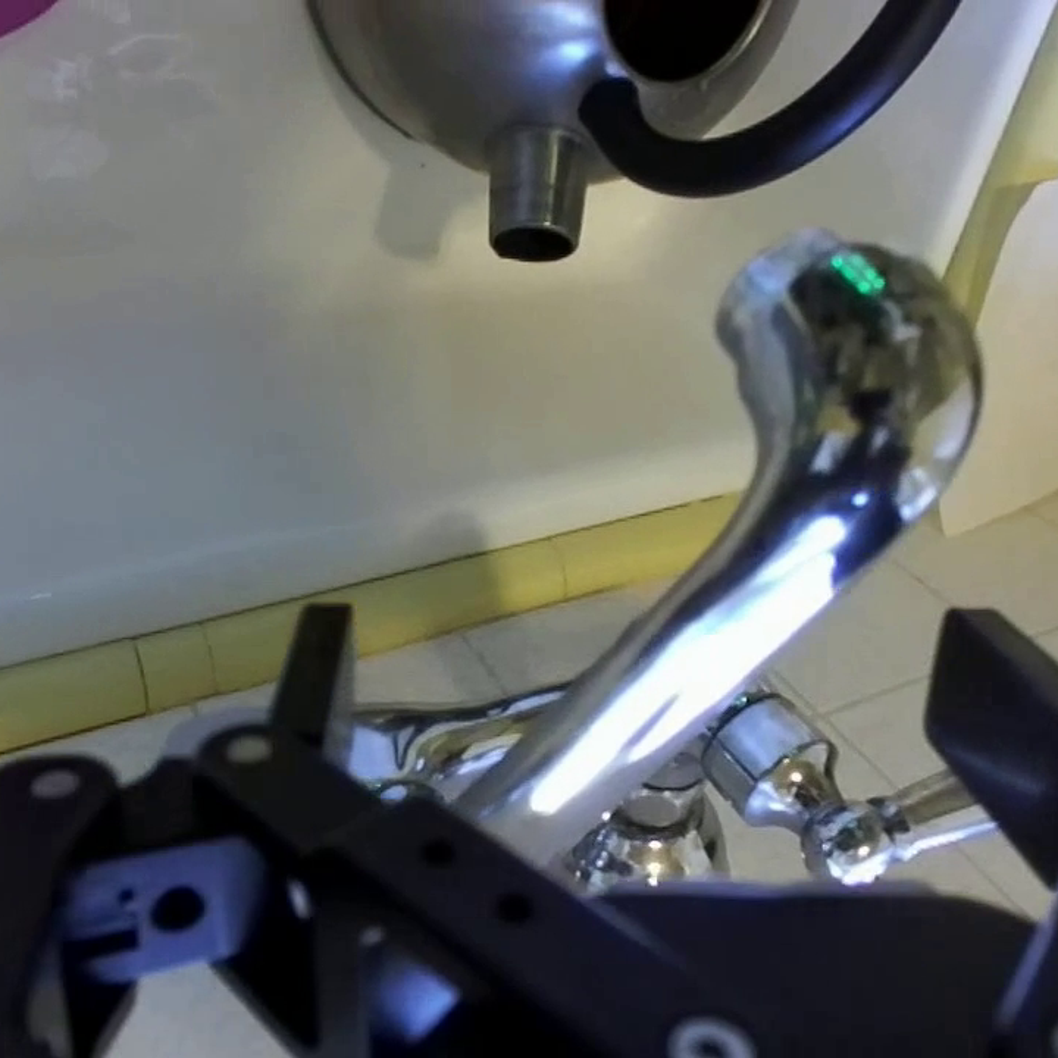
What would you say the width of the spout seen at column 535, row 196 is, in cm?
3.5 centimeters.

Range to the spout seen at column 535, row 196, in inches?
15.4 inches.

